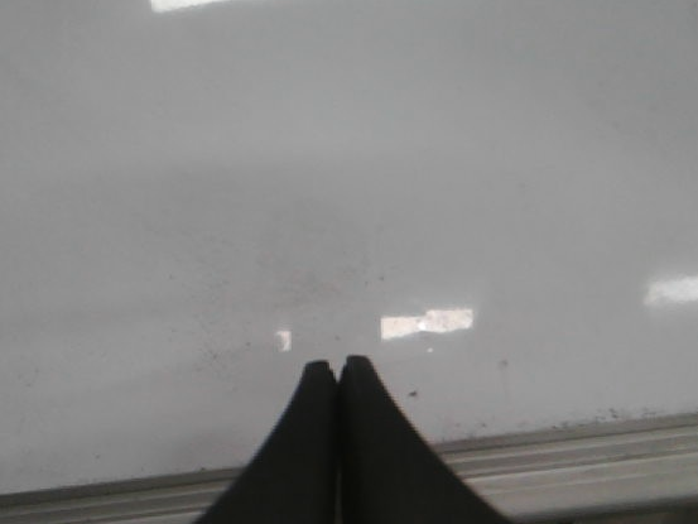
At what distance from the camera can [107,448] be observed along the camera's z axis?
0.158m

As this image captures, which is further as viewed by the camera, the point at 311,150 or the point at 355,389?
the point at 311,150

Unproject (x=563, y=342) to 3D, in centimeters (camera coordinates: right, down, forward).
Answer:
(5.4, 2.0, 15.9)

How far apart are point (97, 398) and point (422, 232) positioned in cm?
9.4

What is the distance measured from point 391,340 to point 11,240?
0.336 feet

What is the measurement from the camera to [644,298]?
0.162 m

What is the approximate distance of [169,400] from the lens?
0.160m

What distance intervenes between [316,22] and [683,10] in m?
0.099

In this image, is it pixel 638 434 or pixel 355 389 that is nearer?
pixel 355 389

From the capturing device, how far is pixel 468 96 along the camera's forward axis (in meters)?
0.163

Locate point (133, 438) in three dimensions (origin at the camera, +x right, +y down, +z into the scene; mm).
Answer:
(-55, 45, 158)

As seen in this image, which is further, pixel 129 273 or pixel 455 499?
pixel 129 273

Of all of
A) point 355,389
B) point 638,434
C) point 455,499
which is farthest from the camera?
point 638,434

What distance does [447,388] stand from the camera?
6.22 inches

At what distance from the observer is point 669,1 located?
0.165 metres

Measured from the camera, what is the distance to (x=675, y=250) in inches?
6.36

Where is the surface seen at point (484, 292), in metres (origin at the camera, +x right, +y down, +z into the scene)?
(0.035, 0.008, 0.160)

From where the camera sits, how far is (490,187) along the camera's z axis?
0.531 ft

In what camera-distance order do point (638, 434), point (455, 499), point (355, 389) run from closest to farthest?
point (455, 499)
point (355, 389)
point (638, 434)

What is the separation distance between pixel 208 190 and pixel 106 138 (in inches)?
1.21

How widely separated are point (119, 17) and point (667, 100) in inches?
5.79

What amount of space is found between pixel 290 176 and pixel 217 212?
22 mm

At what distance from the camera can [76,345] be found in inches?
6.33
